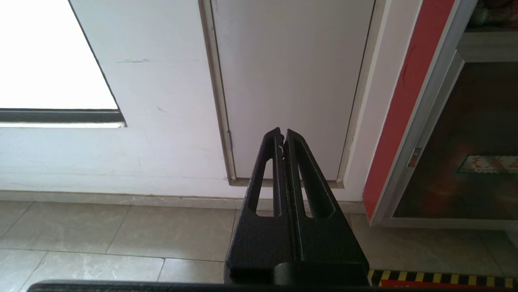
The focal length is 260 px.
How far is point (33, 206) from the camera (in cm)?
151.5
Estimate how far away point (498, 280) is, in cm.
108.1
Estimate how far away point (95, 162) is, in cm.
130.1
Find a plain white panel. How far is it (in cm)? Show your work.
Pixel: (291, 81)
Edge pixels: (223, 90), (355, 90)
Size in the image = 355 - 223 = 132 px
True size ~ 50.5 cm
Depth = focal length * true size / size in the image = 260 * 50.5 / 132 = 99.5 cm
